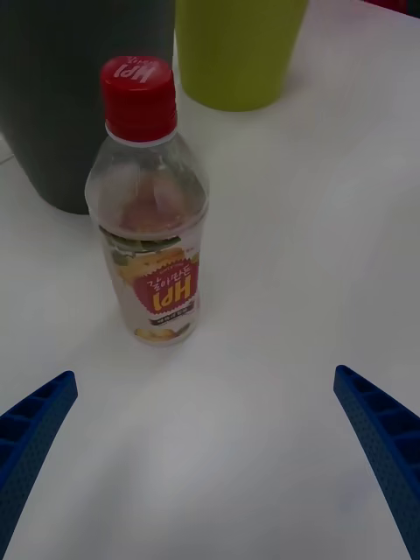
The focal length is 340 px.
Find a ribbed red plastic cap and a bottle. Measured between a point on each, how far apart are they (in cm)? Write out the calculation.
Ribbed red plastic cap: pixel (135, 98), depth ≈ 13.3 cm
Bottle: pixel (149, 205), depth ≈ 16.6 cm
Gap across the image ≈ 3.5 cm
Depth gap = 16.6 - 13.3 = 3.3 cm
Distance = sqrt(gap across the image^2 + depth gap^2) = sqrt(3.5^2 + 3.3^2) = 4.8 cm
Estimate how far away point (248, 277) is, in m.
0.337
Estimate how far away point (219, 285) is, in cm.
33.1
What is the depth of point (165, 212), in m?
0.171
